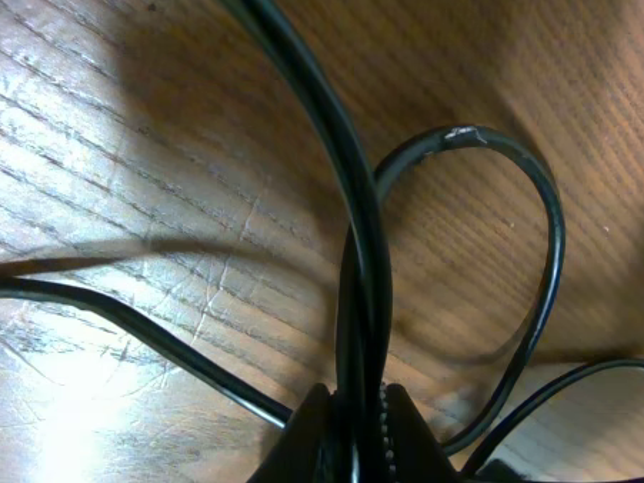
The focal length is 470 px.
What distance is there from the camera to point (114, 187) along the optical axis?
0.325ft

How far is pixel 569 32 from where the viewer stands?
4.14 inches

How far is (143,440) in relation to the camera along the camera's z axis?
135 mm

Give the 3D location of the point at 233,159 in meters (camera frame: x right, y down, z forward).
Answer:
(-0.019, -0.018, 0.102)

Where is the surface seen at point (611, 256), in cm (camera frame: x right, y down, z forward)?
(9.6, 0.5, 14.6)

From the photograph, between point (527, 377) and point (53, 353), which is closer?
point (53, 353)

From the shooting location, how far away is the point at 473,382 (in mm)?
160

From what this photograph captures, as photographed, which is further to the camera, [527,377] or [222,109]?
[527,377]

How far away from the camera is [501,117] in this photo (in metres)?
0.11

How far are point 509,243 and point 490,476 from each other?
0.390 ft

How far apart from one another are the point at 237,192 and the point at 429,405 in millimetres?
104

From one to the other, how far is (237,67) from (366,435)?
74mm

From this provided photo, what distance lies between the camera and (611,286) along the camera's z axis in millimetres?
154

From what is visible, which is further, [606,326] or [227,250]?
[606,326]

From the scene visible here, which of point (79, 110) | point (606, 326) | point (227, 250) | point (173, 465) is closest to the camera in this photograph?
point (79, 110)

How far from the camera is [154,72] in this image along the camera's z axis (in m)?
0.09

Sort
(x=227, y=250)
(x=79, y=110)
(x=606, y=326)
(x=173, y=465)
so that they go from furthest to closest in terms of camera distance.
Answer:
(x=606, y=326), (x=173, y=465), (x=227, y=250), (x=79, y=110)

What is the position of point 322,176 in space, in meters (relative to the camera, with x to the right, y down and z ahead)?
(0.000, -0.015, 0.108)

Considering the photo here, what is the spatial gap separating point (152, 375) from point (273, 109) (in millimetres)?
76

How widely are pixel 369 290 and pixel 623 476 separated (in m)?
0.24

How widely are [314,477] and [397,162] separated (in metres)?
0.07

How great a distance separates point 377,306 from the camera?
3.53 inches

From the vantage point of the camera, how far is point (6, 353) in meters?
0.11
